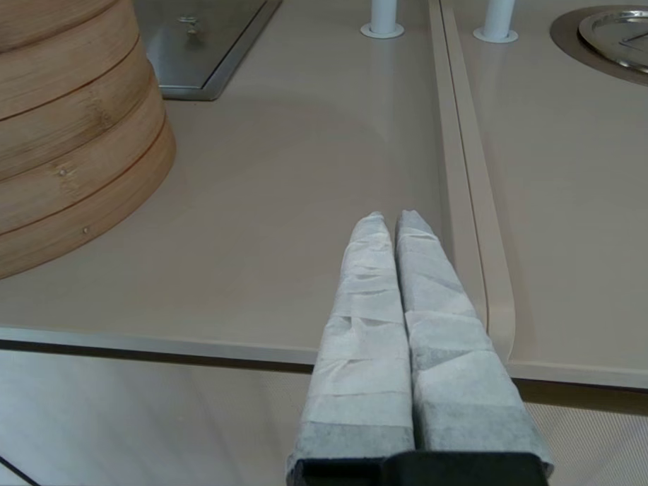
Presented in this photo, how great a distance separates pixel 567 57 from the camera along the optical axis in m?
0.487

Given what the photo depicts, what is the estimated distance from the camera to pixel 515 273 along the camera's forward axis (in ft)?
0.886

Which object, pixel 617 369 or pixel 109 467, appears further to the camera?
pixel 109 467

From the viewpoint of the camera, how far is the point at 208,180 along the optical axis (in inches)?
13.84

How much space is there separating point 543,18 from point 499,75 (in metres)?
0.187

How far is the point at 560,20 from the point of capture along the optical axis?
0.565 meters

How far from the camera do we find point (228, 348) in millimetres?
250

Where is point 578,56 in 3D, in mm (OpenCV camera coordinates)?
(284, -208, 485)

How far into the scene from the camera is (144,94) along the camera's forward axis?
12.73 inches

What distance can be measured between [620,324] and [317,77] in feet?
1.182

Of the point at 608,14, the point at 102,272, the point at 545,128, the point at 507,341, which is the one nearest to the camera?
the point at 507,341

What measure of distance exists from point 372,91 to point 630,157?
0.772ft

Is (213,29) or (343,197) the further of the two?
(213,29)

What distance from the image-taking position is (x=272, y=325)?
255 millimetres

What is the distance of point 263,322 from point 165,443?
0.579 feet

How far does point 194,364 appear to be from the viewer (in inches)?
10.71

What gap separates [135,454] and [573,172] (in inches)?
16.56

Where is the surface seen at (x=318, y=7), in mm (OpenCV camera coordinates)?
(-7, -324, 623)

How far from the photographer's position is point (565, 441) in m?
0.261

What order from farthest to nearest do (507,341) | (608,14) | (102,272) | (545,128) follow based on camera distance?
(608,14), (545,128), (102,272), (507,341)

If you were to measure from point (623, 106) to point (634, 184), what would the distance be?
0.414ft

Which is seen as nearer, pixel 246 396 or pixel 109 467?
pixel 246 396

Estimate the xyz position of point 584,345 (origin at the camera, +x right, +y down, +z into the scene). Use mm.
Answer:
(138, 54, 232)
